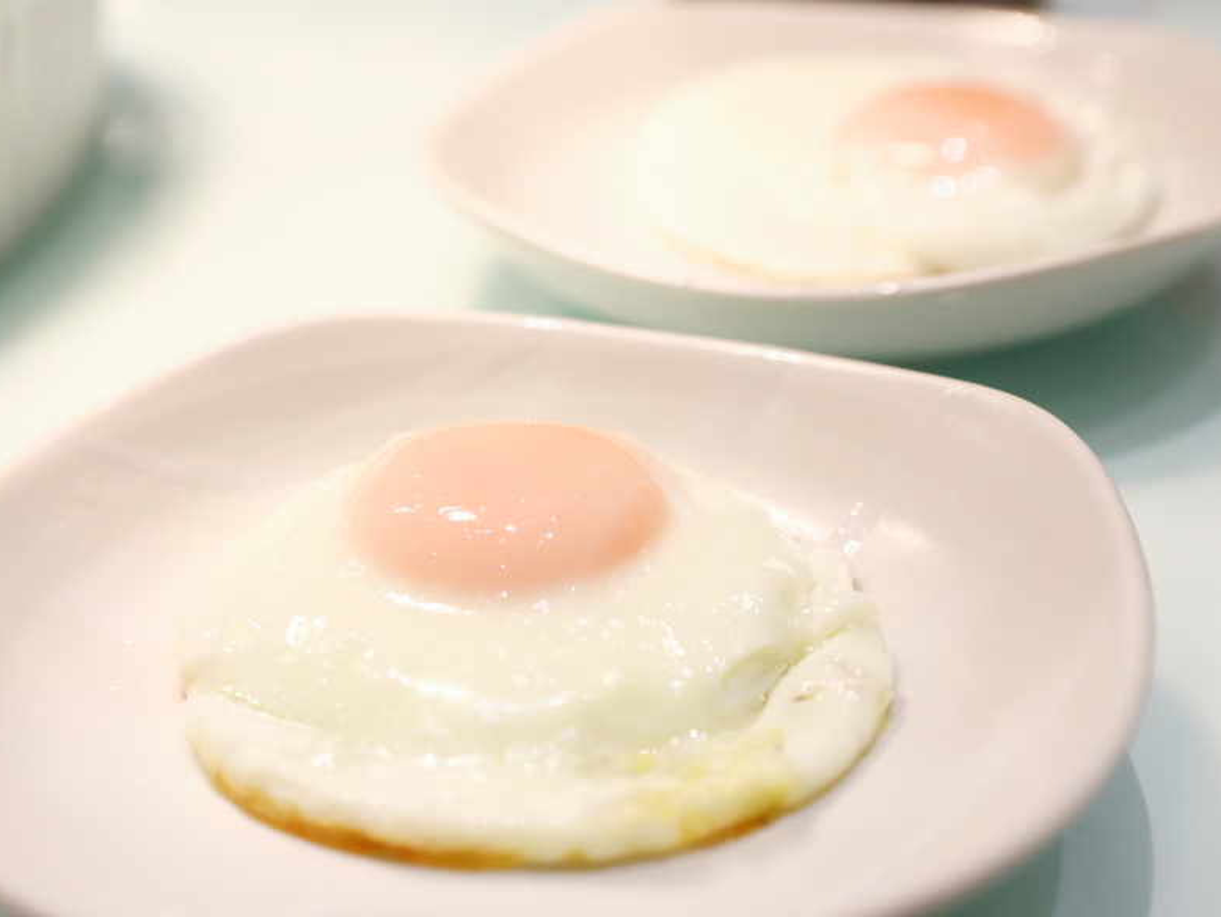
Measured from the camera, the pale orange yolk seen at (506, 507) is 23.7 centimeters away.
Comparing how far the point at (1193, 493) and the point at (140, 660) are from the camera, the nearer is the point at (140, 660).
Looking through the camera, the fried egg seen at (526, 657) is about 22.3 centimeters away.
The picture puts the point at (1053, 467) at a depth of 23.9 centimeters.
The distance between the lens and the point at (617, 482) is 24.2 centimeters.
